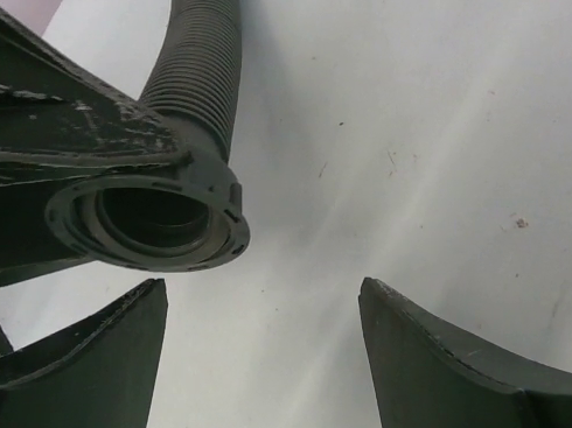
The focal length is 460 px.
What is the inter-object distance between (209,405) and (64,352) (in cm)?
17.9

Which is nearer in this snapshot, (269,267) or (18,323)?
(269,267)

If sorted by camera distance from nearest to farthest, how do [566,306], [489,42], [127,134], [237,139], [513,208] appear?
[127,134] < [566,306] < [513,208] < [489,42] < [237,139]

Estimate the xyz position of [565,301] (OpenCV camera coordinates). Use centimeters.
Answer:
(10.8, 3.4, 17.8)

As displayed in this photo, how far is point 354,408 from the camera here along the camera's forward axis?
8.02 inches

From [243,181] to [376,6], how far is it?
0.134 meters

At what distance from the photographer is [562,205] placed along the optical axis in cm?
19.0

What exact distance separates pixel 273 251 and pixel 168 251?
0.299 ft

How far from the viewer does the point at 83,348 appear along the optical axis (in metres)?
0.085

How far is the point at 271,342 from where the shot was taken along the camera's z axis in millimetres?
237

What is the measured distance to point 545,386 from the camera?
0.215 ft

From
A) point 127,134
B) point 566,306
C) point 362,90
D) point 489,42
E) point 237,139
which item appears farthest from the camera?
point 237,139

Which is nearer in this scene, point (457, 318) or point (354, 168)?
point (457, 318)

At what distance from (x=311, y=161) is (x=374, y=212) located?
2.12 inches

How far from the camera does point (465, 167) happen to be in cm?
21.6

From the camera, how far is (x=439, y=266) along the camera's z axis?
20.6 centimetres

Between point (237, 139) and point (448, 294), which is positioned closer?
point (448, 294)

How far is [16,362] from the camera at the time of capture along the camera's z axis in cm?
7.8

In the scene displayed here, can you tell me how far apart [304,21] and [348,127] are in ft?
0.324

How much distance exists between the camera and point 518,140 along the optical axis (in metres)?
0.209

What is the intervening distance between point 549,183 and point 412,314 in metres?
0.124

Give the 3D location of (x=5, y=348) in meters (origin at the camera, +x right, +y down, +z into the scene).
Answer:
(-0.245, 0.117, 0.372)

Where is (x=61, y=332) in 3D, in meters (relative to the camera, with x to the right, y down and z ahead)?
(-0.049, 0.026, 0.094)
